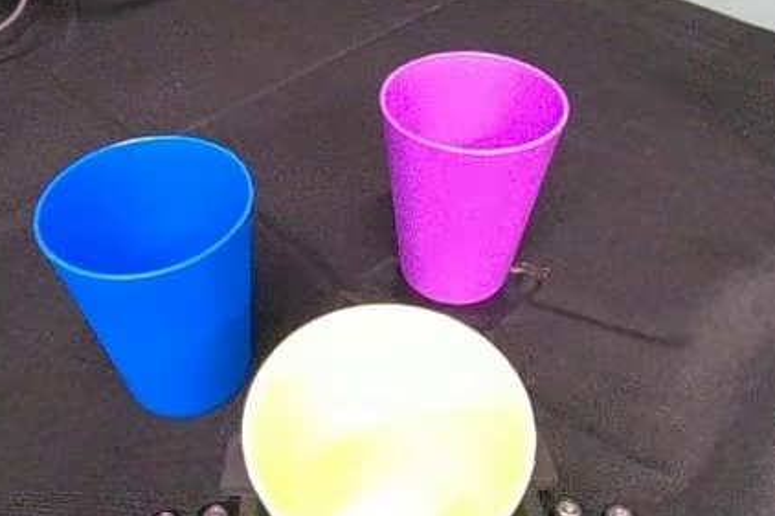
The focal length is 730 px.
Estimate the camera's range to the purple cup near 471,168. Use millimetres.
Estimated at 228 millimetres.
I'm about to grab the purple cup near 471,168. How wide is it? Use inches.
Around 2.1 inches across.
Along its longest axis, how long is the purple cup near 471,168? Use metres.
close to 0.093 metres
